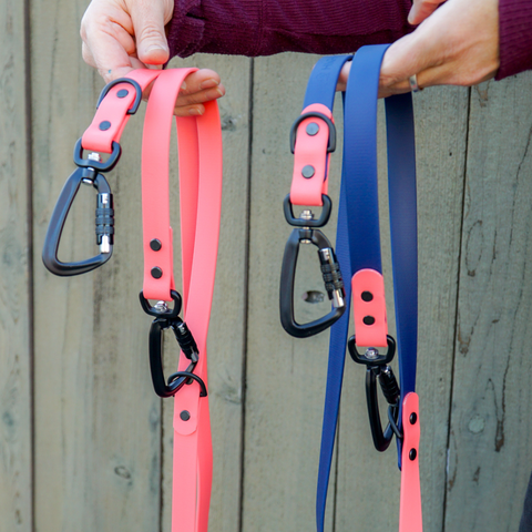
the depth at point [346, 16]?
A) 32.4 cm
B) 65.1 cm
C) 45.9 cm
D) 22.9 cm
B
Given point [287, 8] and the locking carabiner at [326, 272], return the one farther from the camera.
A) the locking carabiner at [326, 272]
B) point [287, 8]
B
